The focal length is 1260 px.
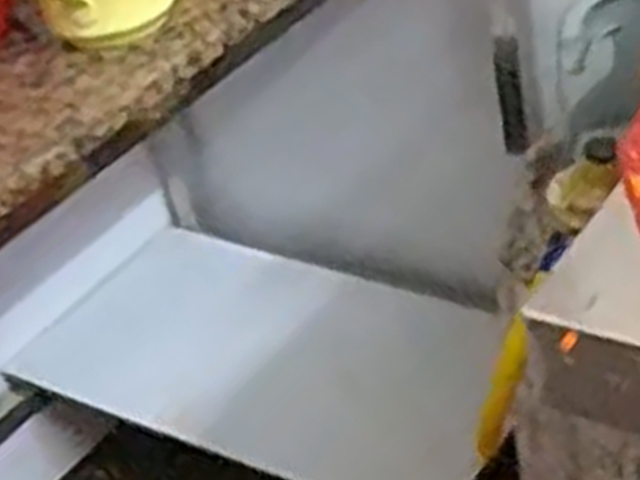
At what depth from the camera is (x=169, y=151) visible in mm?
1677

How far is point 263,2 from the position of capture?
0.872 metres

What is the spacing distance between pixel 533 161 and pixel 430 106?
1.821 ft

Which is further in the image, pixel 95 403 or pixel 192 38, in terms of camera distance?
pixel 95 403

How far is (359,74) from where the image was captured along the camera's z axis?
1583 mm

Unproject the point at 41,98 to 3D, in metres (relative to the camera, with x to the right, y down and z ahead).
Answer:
(-0.164, -0.085, 0.795)

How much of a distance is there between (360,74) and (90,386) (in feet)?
1.652

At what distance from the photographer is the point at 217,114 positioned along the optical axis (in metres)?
1.640

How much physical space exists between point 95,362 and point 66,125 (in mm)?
877

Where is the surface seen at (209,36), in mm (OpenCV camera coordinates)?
(-70, -132, 842)

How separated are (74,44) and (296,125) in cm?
83.5

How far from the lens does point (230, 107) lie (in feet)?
5.375

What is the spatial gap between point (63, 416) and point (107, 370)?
0.074 meters

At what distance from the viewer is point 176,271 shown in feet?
5.629

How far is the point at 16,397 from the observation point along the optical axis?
5.101 ft

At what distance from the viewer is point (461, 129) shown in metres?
1.641

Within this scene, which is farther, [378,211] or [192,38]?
[378,211]

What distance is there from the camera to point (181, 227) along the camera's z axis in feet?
5.789

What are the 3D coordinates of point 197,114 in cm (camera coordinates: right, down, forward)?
(-15.1, -16.0, 164.5)

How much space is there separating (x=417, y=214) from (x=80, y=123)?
3.250 feet
